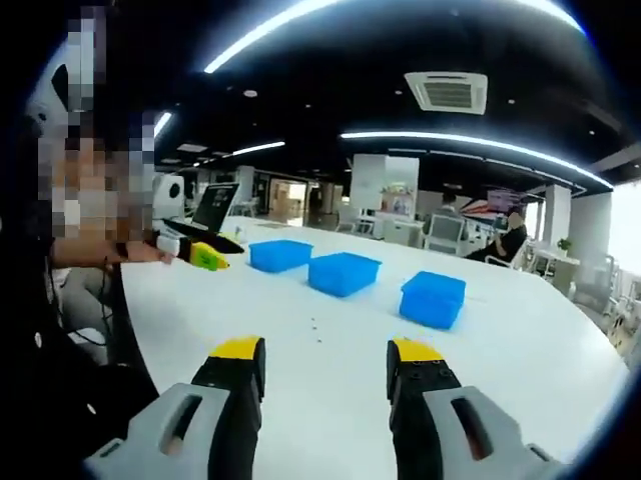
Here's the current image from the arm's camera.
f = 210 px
**Question:** Any idea how far the spot at pixel 252,345 is from the spot at pixel 171,371? [cm]
**Answer:** 18

**Question:** Tell me how far it is between the spot at pixel 248,140 and the spot at pixel 444,182. [cm]
**Answer:** 469

**Question:** Give me the depth of the spot at pixel 208,88. [cm]
**Answer:** 225

**Question:** Is the spot at pixel 248,140 at less than 230 centimetres from the camera? (Y/N)
**Answer:** N

